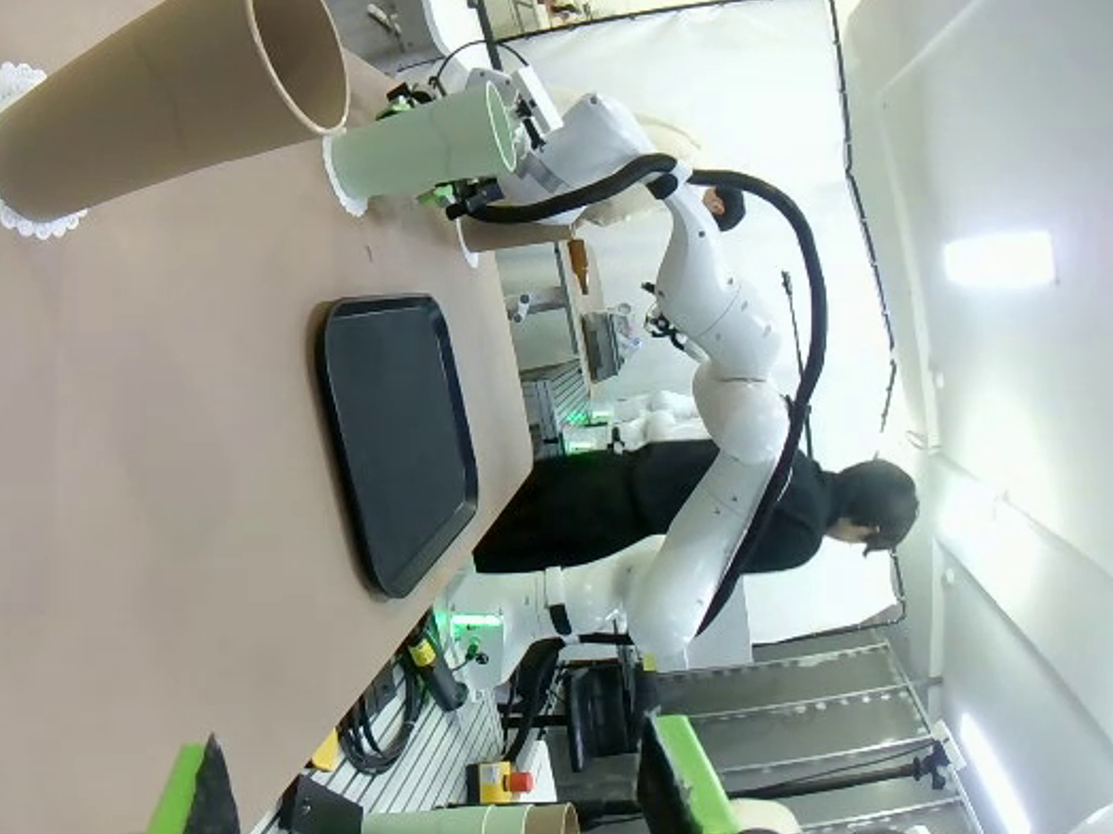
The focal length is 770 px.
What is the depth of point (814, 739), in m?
3.922
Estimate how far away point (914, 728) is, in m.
3.790
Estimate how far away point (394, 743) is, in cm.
95.5
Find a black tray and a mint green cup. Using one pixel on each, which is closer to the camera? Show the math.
Black tray: pixel (396, 433), depth: about 72.0 cm
Mint green cup: pixel (421, 149), depth: about 65.1 cm
Comparison: 65.1 < 72.0
Answer: mint green cup
